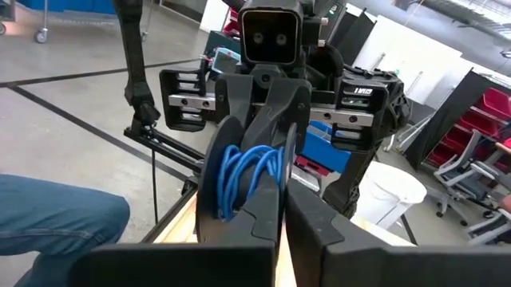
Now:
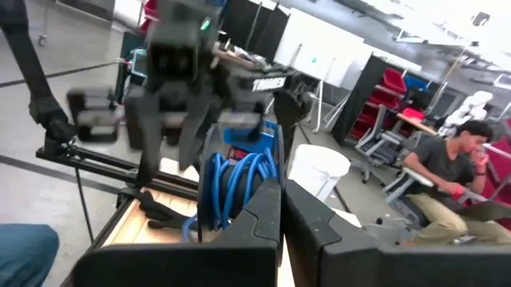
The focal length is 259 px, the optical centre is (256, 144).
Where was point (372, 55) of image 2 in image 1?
[471, 71]
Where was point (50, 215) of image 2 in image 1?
[126, 188]
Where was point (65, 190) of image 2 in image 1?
[142, 169]
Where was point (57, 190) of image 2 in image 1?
[135, 167]
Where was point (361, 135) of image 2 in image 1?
[443, 162]
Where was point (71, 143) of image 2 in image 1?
[153, 126]
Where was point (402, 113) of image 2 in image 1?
[503, 143]
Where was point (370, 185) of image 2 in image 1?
[447, 220]
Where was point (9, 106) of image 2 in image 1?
[112, 90]
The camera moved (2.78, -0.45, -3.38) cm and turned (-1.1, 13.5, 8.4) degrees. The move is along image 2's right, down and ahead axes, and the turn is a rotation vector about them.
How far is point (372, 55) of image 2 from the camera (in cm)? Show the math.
Same point in image 1: (471, 71)
Lens distortion: small
Without the rotation = (471, 71) rotated by (1.1, -13.5, -8.4) degrees = (374, 54)
Shift in x = 374 − 372 = 2 px, too small to triangulate
Depth by eye ≈ 449.5 cm
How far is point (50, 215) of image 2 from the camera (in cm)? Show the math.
Same point in image 1: (126, 188)
Lens distortion: small
Without the rotation = (126, 188) rotated by (1.1, -13.5, -8.4) degrees = (48, 216)
Shift in x = 48 − 50 = -2 px, too small to triangulate
Depth by eye ≈ 142.5 cm
